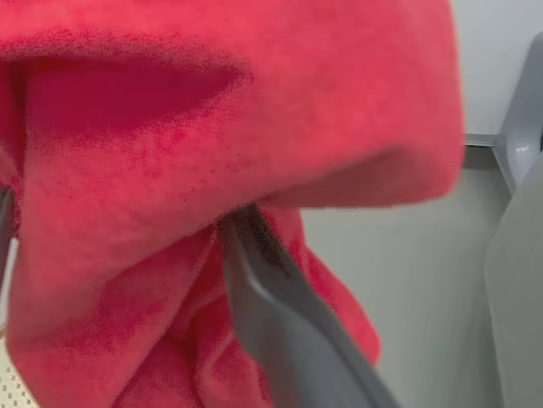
From the camera's viewpoint, the farther of point (117,128) and point (520,15) is point (520,15).
The straight-line distance between point (520,15) and point (101,232) is 28 in.
Point (66,293) sits 3 in from the camera.
Along the camera's viewing axis, point (101,232) is 3 in out.
In camera coordinates, point (217,165) has a depth of 3 in.
Straight-line distance, point (217,165) to point (64,219): 1 in.
The picture puts point (57,122) at a depth of 3 in.
